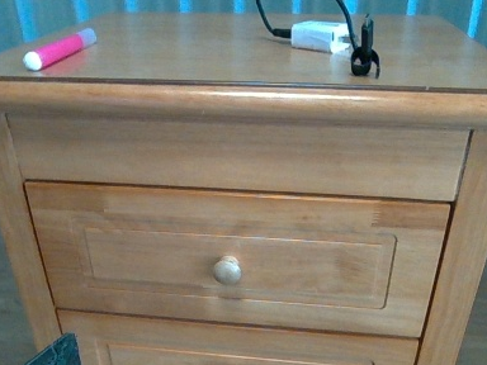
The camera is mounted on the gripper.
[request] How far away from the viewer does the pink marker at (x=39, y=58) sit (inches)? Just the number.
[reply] 16.6
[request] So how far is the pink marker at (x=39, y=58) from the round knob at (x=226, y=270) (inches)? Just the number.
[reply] 9.4
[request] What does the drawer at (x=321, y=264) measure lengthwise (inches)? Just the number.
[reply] 14.4
